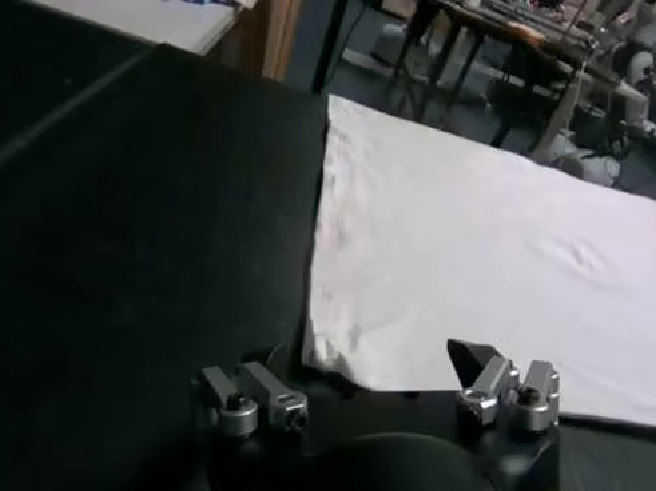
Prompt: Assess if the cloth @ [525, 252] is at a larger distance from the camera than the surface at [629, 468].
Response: yep

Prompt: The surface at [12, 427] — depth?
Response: Seen from the camera, the surface at [12, 427] lies at a depth of 0.201 m.

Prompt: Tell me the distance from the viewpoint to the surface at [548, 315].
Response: Seen from the camera, the surface at [548, 315] lies at a depth of 0.370 m.

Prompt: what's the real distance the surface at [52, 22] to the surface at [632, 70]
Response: distance from the surface at [52, 22] to the surface at [632, 70] is roughly 2.814 m

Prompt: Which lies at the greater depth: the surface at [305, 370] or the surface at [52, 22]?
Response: Between the surface at [305, 370] and the surface at [52, 22], the object deeper in the scene is the surface at [52, 22].

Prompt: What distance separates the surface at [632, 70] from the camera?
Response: The surface at [632, 70] sits 2.341 m from the camera.

